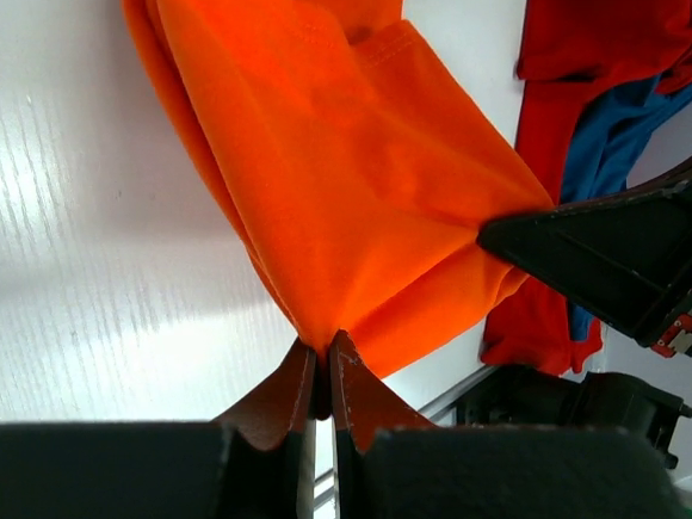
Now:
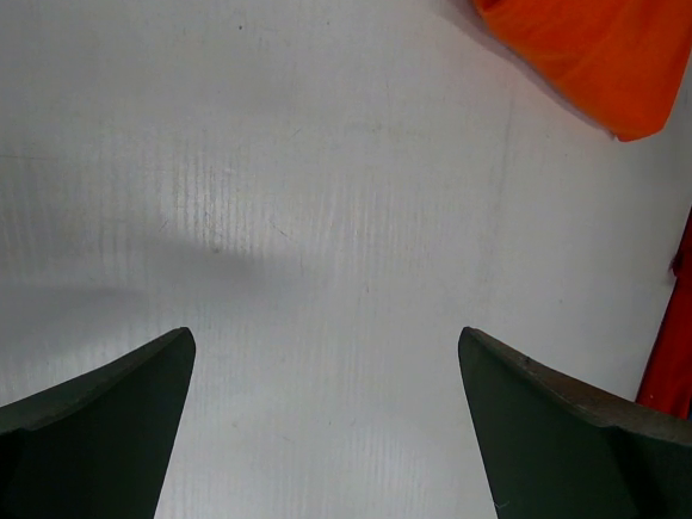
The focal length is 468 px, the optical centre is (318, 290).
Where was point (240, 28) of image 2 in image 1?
out of view
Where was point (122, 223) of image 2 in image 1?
out of view
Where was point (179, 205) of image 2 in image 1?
out of view
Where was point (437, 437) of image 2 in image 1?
hidden
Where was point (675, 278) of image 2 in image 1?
[523, 83]
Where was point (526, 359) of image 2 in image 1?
on the gripper
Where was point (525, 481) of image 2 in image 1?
on the gripper
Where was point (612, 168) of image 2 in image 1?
out of view
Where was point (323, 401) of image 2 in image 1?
[108, 162]
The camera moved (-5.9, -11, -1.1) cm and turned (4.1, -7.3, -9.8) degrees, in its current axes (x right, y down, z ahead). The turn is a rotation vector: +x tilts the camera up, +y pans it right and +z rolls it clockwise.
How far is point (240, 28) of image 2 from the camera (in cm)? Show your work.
Same point in image 1: out of view, so can't triangulate
Depth: about 17.2 cm
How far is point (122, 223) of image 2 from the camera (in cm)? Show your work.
Same point in image 1: out of view, so can't triangulate
Depth: about 16.8 cm
